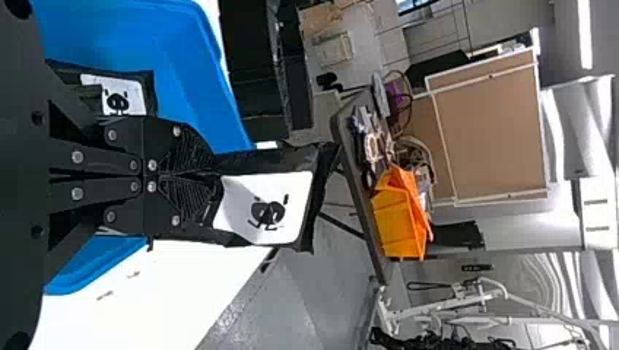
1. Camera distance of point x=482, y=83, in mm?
2922 mm
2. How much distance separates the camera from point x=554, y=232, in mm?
4194 mm
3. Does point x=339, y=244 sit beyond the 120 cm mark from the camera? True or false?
true
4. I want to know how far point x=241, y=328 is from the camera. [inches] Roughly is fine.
63 in
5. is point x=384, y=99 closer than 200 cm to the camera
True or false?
true
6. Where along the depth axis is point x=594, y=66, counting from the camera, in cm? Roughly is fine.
394 cm
